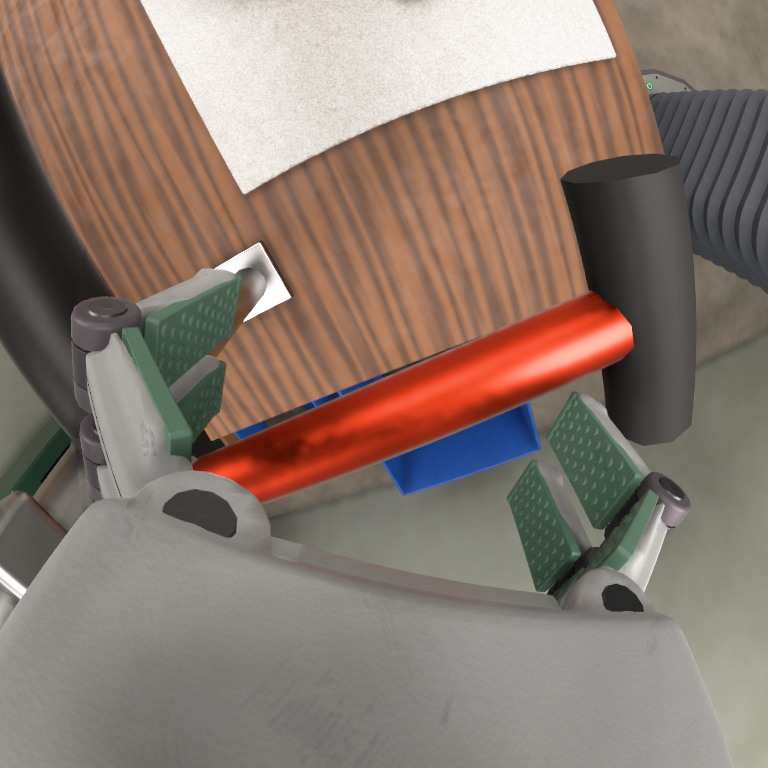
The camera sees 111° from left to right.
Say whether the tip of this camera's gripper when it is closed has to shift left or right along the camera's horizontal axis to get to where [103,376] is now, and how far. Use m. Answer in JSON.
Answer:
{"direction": "left", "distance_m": 0.051}

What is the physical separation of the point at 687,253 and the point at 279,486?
151 mm

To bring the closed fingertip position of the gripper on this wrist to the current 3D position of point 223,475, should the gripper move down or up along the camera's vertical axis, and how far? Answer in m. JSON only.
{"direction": "down", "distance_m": 0.027}

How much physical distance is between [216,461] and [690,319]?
0.170 m

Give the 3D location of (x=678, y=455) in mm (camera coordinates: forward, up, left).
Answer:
(1195, -271, -1117)

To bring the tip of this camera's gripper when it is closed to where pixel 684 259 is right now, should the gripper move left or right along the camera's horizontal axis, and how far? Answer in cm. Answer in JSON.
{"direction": "right", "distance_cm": 8.6}

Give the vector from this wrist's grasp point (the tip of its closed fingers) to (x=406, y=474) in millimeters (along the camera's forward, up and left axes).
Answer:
(1279, -322, -79)

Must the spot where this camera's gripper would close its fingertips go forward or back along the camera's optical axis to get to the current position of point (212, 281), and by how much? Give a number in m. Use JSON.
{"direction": "back", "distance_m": 0.031}

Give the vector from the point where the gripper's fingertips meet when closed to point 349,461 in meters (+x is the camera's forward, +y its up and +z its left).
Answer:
(-0.004, -0.019, 0.014)

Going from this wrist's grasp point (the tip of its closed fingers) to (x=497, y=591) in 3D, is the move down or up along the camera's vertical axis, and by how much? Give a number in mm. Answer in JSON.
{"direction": "down", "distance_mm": 21}

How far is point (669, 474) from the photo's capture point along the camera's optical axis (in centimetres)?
116.1

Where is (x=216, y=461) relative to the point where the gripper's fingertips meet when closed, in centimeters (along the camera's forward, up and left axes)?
(0.5, -2.3, 6.4)

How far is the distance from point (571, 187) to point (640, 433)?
0.093m

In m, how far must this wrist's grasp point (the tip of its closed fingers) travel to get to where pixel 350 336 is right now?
0.495

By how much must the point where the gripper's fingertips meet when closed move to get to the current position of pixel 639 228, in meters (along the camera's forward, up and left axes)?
(-0.043, 0.048, -0.067)

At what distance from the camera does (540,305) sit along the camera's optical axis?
0.581 meters

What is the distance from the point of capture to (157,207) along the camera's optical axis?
49.2 cm

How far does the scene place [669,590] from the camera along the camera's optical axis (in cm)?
86.0

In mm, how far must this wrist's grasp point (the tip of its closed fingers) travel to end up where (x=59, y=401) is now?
215

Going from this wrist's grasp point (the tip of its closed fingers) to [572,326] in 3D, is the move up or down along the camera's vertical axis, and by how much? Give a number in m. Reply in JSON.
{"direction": "up", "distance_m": 0.023}
